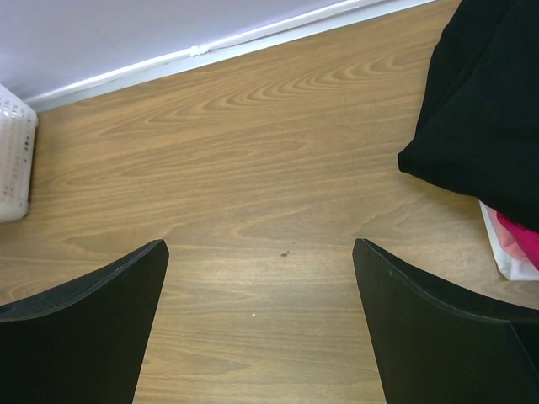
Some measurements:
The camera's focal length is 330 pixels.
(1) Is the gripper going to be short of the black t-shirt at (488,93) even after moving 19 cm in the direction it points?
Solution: no
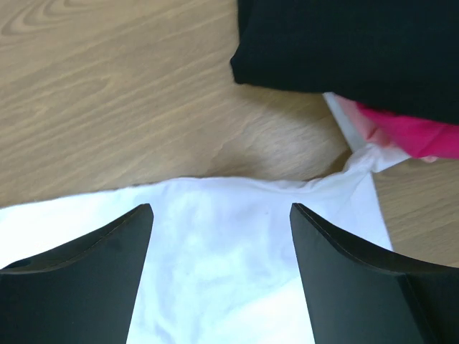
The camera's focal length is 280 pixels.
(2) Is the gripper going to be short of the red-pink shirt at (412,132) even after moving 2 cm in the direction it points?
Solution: yes
